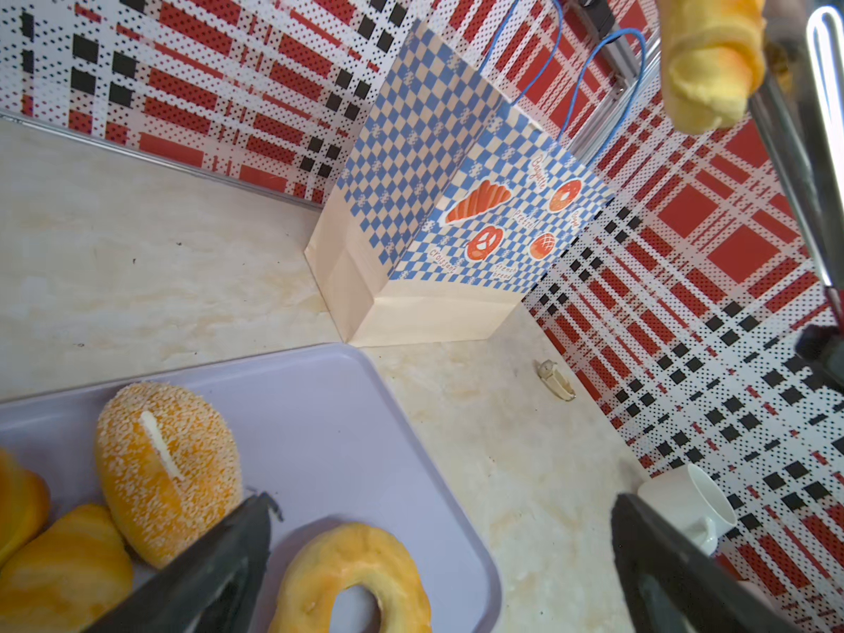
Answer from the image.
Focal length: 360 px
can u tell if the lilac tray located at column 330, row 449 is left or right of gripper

Left

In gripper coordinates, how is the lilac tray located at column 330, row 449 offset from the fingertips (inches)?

Left by 3.6 inches, down by 5.7 inches and forward by 6.3 inches

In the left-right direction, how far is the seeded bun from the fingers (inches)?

Left by 5.7 inches

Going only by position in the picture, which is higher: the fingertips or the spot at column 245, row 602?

The fingertips

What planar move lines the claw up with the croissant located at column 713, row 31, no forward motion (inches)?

Right by 4.5 inches and up by 4.7 inches

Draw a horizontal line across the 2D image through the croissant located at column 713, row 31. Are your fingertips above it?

No

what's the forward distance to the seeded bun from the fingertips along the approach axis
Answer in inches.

3.0 inches

